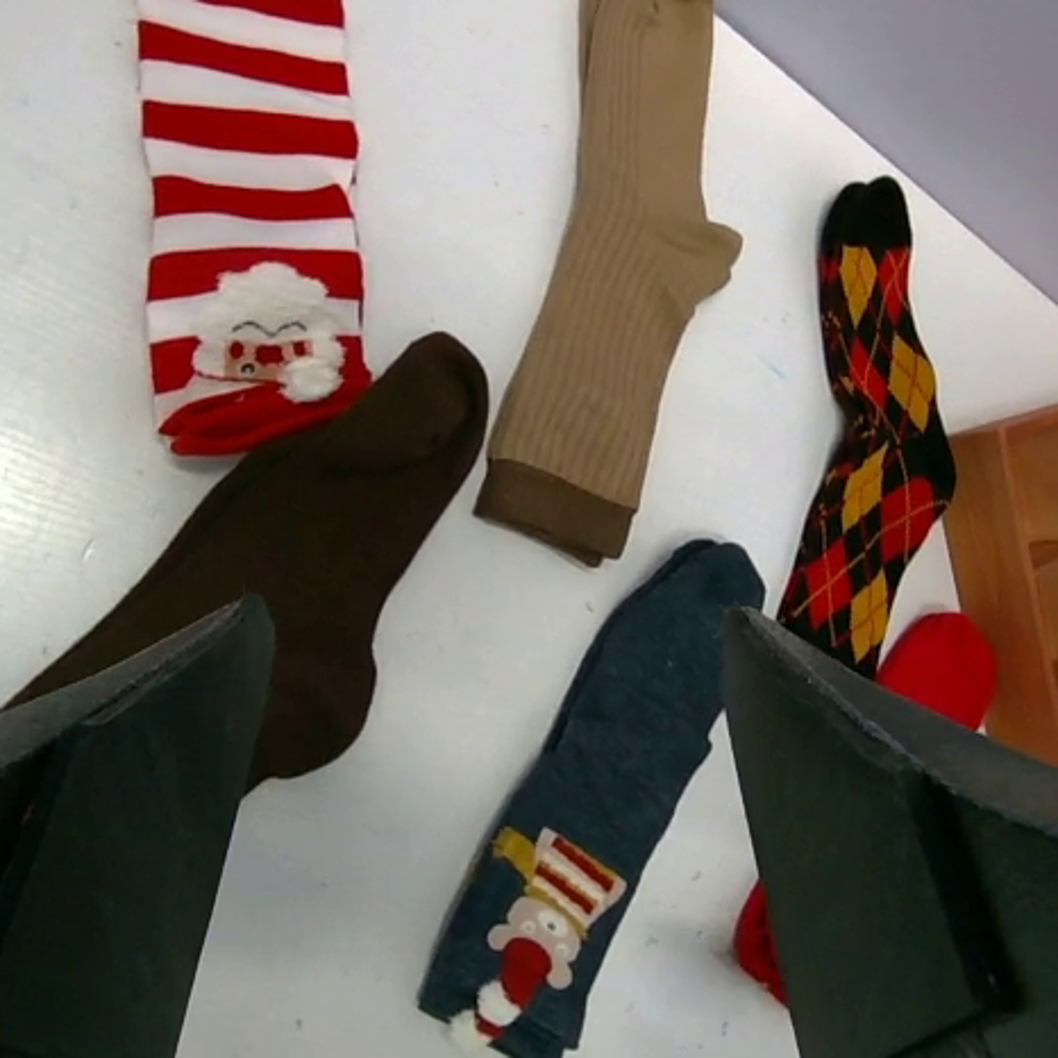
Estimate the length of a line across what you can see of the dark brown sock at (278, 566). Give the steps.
Actual size ≈ 8.5 cm
Edge pixels: (206, 497), (370, 654)
Apparent size = sqrt((370 - 206)^2 + (654 - 497)^2) = 227 px
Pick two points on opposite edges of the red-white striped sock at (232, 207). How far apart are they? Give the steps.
Actual size ≈ 7.2 cm
Edge pixels: (156, 212), (348, 202)
Apparent size = sqrt((348 - 156)^2 + (212 - 202)^2) = 192 px
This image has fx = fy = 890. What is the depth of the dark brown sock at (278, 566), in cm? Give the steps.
Depth = focal length * actual size / apparent size = 890 * 8.5 / 227 = 33.3 cm
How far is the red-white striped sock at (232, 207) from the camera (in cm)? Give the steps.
Depth = focal length * actual size / apparent size = 890 * 7.2 / 192 = 33.4 cm
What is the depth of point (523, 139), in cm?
41.8
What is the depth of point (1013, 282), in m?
0.62
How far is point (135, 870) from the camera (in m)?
0.10
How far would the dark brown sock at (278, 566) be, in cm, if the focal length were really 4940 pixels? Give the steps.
Depth = focal length * actual size / apparent size = 4940 * 8.5 / 227 = 185.0 cm
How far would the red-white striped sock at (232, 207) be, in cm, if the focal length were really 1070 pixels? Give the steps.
Depth = focal length * actual size / apparent size = 1070 * 7.2 / 192 = 40.1 cm
